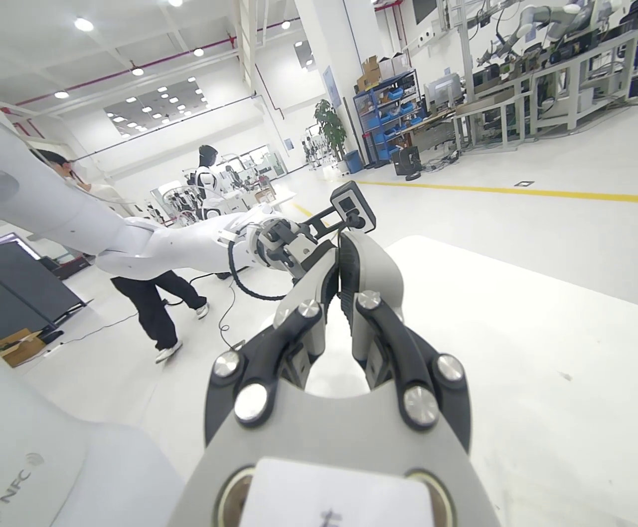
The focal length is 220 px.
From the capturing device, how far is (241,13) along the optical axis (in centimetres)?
463.9

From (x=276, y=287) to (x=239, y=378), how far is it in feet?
7.241

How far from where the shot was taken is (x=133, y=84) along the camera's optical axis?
17.268 feet

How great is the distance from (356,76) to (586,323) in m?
5.055

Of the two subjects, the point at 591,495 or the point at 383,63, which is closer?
the point at 591,495

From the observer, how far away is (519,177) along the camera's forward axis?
2.252 m

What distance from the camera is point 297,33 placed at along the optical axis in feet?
18.384

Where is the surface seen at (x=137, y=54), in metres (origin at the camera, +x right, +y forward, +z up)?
(-4.481, 4.957, 4.299)

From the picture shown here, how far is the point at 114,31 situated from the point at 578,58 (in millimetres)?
7300

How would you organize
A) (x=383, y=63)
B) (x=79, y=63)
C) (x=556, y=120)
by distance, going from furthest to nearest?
1. (x=79, y=63)
2. (x=383, y=63)
3. (x=556, y=120)

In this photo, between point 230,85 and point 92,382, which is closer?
point 92,382

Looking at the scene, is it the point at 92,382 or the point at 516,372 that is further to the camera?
the point at 92,382

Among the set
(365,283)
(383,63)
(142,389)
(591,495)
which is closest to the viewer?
(365,283)

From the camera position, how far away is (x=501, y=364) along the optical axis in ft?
1.131

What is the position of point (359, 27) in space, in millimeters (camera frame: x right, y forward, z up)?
(372, 3864, 3798)

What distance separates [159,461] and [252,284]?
224.7 centimetres

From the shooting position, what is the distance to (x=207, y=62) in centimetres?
555.1

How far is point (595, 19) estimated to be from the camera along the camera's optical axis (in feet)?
7.698

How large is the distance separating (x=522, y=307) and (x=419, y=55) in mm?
6207

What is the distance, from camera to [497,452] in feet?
0.871

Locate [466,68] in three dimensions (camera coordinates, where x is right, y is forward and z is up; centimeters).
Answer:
(192.9, 333.6, 266.6)

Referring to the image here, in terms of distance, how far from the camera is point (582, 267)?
1.175m

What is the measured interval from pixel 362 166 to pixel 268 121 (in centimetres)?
321.5
